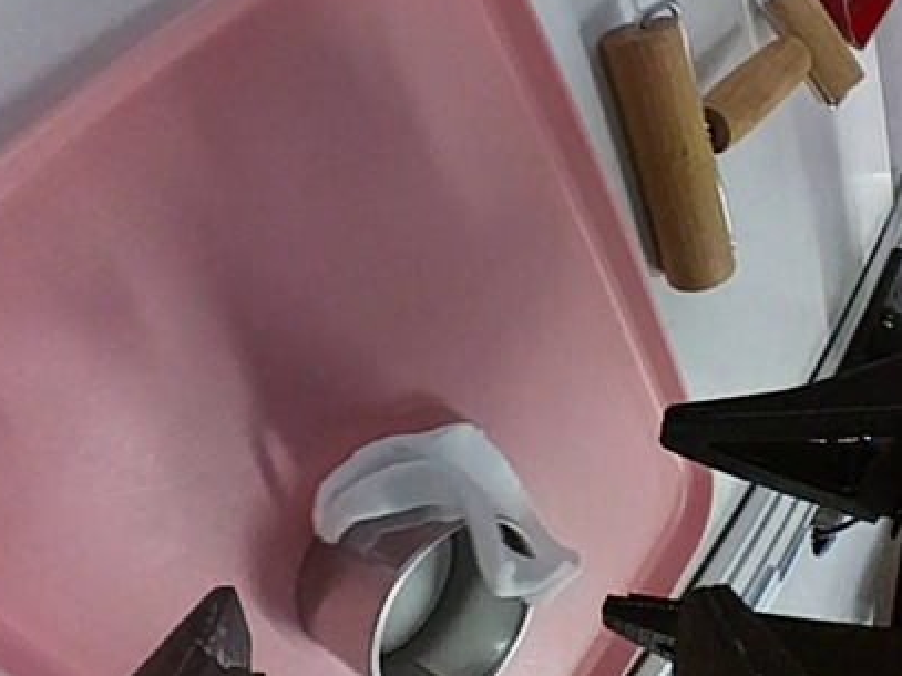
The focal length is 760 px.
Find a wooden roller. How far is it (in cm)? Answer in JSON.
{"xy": [646, 58], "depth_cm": 25.1}
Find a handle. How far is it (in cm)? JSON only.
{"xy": [763, 80], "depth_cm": 30.8}
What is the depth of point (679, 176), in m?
0.270
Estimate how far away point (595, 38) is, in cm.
26.5
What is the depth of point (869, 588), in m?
0.650
